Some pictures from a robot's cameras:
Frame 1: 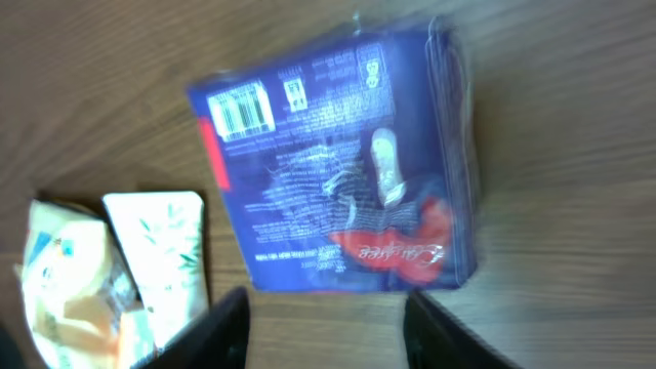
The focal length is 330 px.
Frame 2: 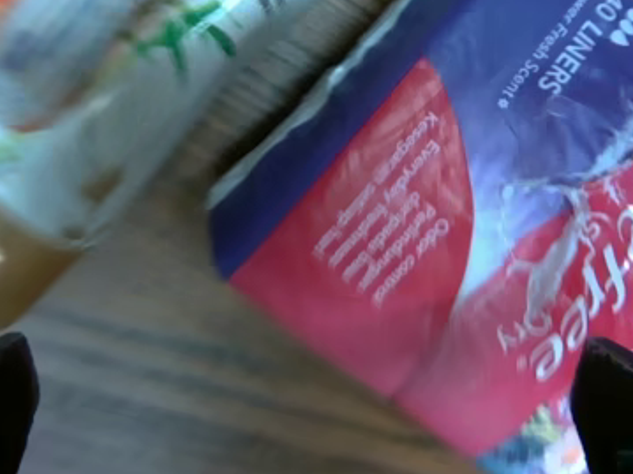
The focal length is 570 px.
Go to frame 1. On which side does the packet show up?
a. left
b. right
a. left
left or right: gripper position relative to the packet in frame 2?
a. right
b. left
b. left
